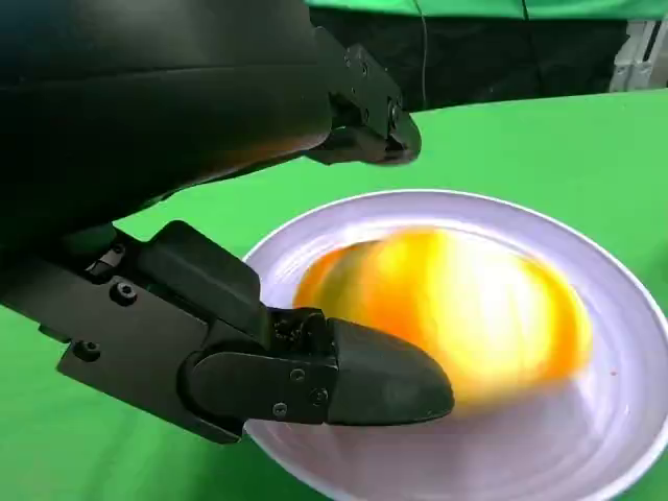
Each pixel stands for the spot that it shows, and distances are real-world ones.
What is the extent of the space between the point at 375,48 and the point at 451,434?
0.754m

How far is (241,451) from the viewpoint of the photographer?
0.532ft

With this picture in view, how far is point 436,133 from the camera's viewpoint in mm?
421

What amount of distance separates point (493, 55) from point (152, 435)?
0.832 m

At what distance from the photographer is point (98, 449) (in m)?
0.168

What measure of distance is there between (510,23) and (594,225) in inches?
24.92

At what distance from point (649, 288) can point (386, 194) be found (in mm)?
156

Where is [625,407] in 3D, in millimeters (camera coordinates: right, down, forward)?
(110, 60, 157)

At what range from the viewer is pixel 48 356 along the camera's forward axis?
210mm

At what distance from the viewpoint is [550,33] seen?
2.451ft

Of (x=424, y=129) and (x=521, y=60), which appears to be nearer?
(x=424, y=129)

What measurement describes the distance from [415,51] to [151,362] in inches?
31.63

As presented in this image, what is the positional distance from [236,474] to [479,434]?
0.094 meters

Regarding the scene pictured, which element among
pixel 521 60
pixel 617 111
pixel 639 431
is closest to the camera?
pixel 639 431

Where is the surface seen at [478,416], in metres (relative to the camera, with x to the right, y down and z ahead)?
(0.055, 0.066, 0.163)

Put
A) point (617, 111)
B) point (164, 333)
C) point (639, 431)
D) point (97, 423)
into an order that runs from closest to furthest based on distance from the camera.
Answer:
point (164, 333) → point (639, 431) → point (97, 423) → point (617, 111)

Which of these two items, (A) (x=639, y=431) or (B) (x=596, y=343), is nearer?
(A) (x=639, y=431)

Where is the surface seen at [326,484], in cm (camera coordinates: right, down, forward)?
(-0.4, 7.4, 13.0)

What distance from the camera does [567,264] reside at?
22.1cm

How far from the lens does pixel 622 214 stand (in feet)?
0.897

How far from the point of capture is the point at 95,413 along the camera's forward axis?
0.181 meters

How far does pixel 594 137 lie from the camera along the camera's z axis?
14.99 inches

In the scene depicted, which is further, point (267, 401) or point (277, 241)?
point (277, 241)
